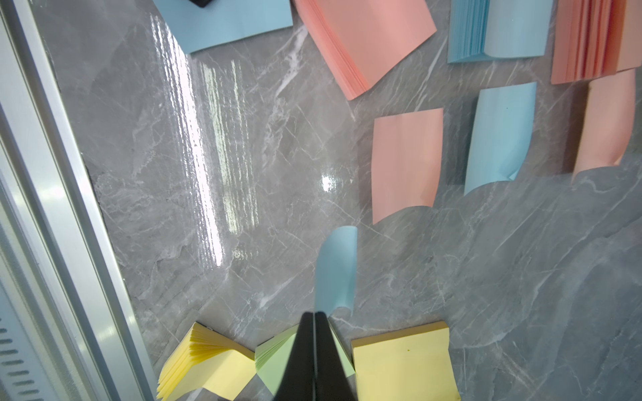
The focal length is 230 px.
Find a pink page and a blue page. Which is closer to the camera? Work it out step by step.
Pink page: at (409, 135), depth ≈ 18.2 cm
Blue page: at (230, 20), depth ≈ 15.1 cm
Compare the depths: 15.1 < 18.2
Answer: blue page
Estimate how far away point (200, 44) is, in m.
0.155
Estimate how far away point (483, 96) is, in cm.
17.5
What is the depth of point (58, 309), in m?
0.194
